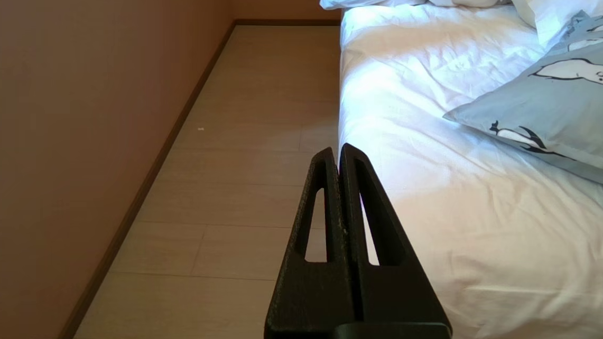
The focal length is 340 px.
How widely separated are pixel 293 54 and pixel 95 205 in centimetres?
156.2

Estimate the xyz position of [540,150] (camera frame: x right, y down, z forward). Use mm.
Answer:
(366, -29, 513)

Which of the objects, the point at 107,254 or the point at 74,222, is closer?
the point at 74,222

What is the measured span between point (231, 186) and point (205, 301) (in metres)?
0.475

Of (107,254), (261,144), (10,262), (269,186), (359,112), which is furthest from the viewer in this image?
(261,144)

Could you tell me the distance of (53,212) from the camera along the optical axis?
87.3 centimetres

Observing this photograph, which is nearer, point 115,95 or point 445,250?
point 445,250

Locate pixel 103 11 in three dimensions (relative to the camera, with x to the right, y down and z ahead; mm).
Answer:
(-605, -484, 1049)

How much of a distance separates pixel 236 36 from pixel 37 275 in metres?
1.972

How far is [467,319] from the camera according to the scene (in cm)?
44.2

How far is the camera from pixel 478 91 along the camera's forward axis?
0.709 meters

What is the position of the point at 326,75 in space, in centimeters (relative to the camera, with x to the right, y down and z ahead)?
(14.9, -54.8, 199.7)

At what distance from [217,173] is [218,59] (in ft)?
3.376

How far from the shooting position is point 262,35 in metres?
2.432

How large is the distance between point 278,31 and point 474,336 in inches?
93.95

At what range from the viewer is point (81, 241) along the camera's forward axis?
97.9 centimetres

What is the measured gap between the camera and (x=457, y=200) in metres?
0.495

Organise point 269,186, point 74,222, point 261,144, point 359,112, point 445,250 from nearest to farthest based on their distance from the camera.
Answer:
1. point 445,250
2. point 359,112
3. point 74,222
4. point 269,186
5. point 261,144

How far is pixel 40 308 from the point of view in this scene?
842mm

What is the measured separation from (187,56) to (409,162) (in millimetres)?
1450

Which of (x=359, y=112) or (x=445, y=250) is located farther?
(x=359, y=112)

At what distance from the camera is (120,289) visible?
1039 mm

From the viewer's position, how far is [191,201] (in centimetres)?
129.8
